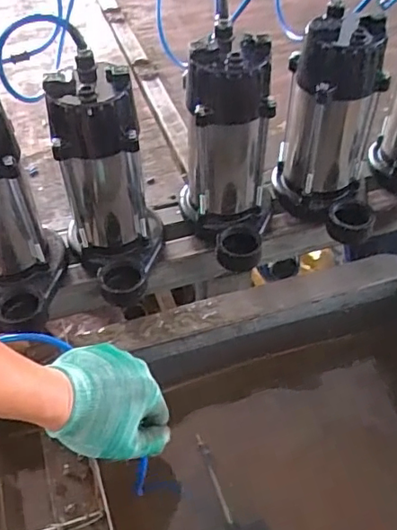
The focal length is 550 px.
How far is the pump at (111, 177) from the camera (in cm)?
61.0
